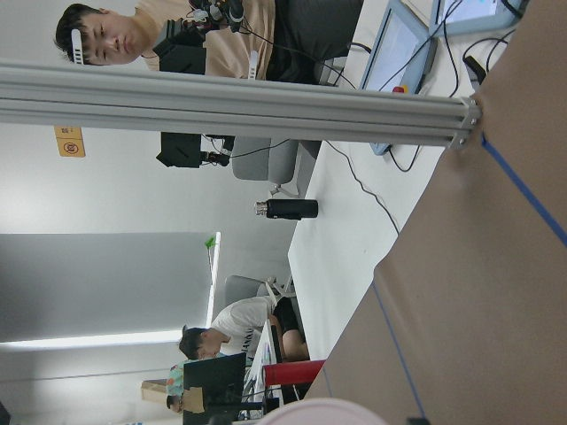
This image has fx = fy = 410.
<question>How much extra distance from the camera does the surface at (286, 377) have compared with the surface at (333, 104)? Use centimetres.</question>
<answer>80.1cm</answer>
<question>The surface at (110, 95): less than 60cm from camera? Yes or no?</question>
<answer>yes</answer>
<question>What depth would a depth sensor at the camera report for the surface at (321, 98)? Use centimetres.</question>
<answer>48.8cm</answer>
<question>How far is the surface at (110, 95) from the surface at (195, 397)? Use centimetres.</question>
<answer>200.2cm</answer>
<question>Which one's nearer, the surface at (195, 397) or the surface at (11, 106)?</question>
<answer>the surface at (11, 106)</answer>
